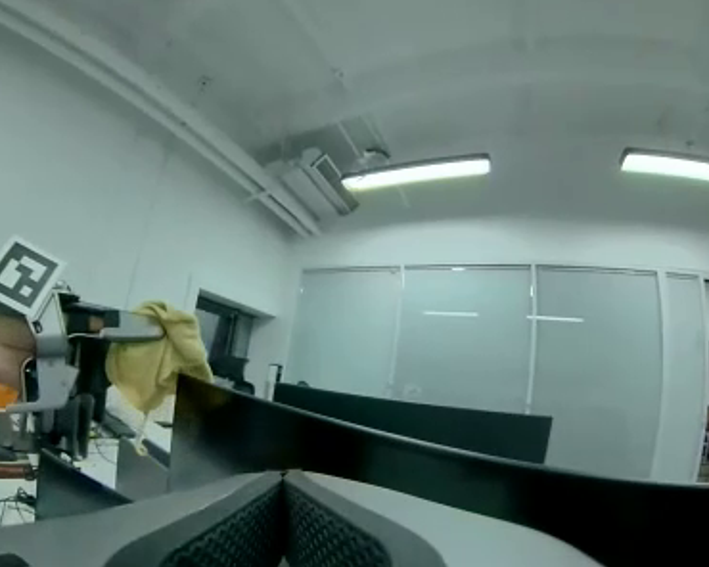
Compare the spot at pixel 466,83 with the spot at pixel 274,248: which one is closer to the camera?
The spot at pixel 466,83

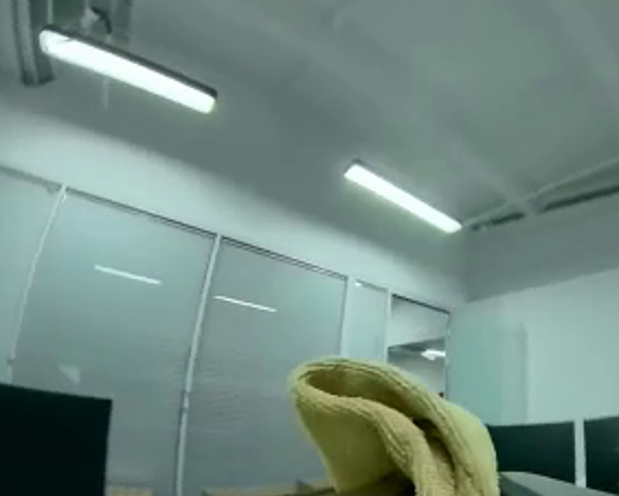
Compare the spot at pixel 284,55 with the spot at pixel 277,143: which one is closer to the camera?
The spot at pixel 284,55

